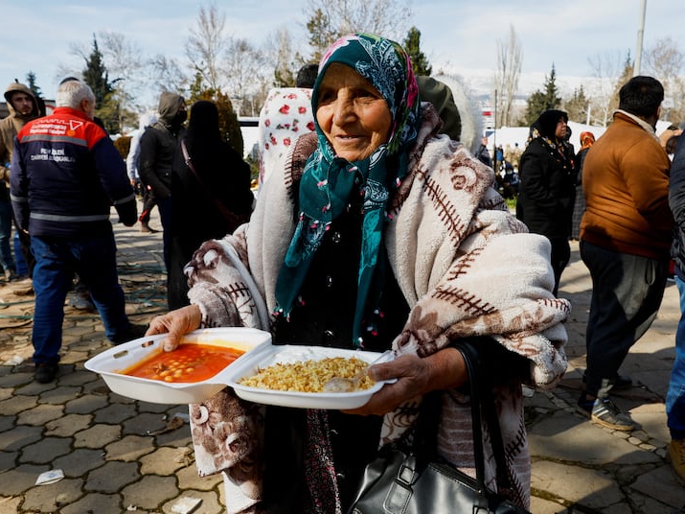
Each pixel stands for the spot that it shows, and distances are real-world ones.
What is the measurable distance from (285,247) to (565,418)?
3.05 m

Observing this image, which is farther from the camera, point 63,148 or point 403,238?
point 63,148

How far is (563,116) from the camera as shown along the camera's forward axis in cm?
526

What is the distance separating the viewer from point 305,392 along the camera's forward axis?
1.06 m

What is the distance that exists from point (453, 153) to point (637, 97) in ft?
9.11

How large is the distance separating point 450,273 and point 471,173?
271 millimetres

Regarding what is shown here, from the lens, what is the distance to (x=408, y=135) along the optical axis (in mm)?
1434

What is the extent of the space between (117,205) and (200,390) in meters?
3.73

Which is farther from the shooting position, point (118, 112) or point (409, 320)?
point (118, 112)

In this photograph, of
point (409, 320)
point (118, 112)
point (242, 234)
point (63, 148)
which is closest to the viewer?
point (409, 320)

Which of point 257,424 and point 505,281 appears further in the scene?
point 257,424

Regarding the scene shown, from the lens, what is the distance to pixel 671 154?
7.80 metres

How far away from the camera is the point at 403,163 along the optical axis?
55.0 inches

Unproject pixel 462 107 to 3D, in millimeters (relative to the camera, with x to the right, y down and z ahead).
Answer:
(667, -829, 2785)

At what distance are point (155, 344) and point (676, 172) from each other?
9.05ft

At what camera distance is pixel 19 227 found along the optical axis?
4.87 m

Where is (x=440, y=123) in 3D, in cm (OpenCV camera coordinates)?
(29, -40, 150)

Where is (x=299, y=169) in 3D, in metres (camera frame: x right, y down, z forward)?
(-0.13, -0.27, 1.54)

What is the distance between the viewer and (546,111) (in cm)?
525

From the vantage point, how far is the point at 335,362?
4.11 ft

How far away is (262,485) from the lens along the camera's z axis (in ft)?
4.93

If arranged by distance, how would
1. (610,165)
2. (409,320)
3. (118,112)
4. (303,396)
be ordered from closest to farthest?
(303,396) < (409,320) < (610,165) < (118,112)

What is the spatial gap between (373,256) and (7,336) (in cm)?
554
